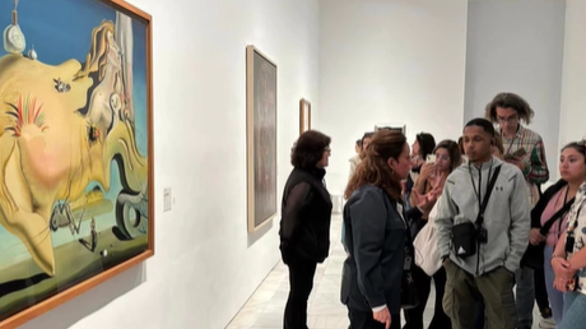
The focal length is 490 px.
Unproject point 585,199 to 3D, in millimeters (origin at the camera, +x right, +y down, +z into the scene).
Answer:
(1396, 168, 2323)

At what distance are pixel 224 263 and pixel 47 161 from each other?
2434mm

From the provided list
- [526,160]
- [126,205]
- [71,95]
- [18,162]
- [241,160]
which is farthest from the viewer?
[241,160]

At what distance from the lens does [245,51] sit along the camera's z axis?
15.2 ft

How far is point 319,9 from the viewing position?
1053 cm

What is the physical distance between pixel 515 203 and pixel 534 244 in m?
0.59

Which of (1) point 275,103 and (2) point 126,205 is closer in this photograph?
(2) point 126,205

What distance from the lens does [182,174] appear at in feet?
10.1

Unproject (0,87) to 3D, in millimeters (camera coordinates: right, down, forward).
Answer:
(-866, -227, 1491)

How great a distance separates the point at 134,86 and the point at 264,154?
2.95 meters

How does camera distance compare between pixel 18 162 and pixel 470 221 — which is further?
pixel 470 221

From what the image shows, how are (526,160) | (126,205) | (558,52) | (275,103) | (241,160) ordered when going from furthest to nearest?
(558,52)
(275,103)
(241,160)
(526,160)
(126,205)

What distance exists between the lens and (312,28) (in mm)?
9517

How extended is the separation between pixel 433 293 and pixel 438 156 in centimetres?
208

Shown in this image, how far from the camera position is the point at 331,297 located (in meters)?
5.10

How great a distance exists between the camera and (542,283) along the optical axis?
14.9ft

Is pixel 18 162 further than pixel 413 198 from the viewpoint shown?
No

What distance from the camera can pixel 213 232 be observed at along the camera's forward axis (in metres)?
3.67

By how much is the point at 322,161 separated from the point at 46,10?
6.63 feet

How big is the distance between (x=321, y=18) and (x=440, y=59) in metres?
2.64

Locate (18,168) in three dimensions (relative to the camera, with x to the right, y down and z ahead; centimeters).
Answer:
(-86, 2, 157)

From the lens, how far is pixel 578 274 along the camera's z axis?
217 cm

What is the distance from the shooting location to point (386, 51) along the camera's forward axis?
10.5 meters
